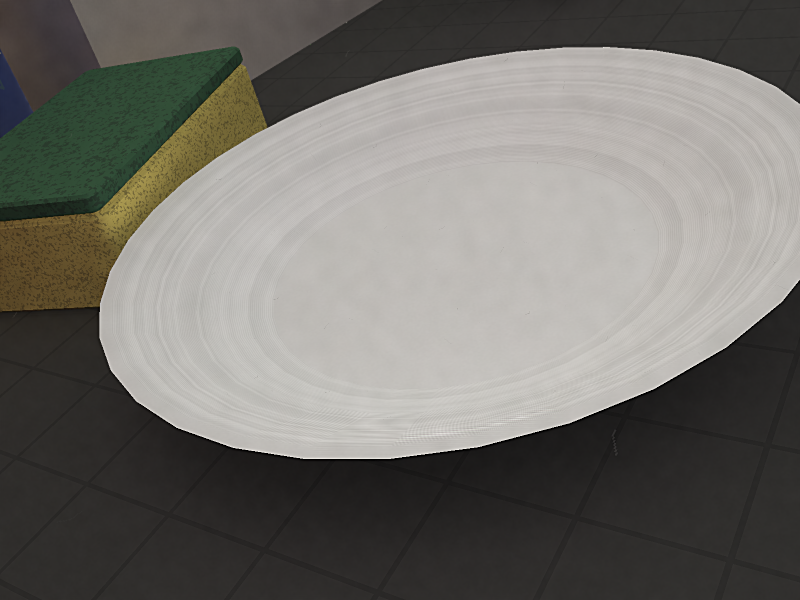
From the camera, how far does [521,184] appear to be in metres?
0.259

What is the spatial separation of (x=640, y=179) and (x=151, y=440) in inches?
5.79

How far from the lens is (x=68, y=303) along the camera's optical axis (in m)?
0.268

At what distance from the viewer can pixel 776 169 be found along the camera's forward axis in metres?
0.205

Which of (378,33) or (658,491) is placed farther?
(378,33)

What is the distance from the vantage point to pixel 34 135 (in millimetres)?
293

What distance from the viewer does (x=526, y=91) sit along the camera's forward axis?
0.281m

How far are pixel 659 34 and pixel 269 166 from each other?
163 millimetres

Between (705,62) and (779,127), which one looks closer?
(779,127)

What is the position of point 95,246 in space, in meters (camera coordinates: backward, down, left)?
(-0.250, -0.015, 0.088)

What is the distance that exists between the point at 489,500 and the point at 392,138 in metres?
0.151

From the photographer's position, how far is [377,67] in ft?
1.252

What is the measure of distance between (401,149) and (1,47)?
0.226m

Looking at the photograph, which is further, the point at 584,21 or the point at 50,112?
the point at 584,21

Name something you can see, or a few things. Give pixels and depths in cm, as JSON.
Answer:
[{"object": "plate", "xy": [462, 254], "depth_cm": 23.6}]

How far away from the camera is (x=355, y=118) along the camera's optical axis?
0.958ft

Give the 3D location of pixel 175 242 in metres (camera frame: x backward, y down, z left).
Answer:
(-0.250, -0.017, 0.065)

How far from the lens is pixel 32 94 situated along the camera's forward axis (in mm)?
407
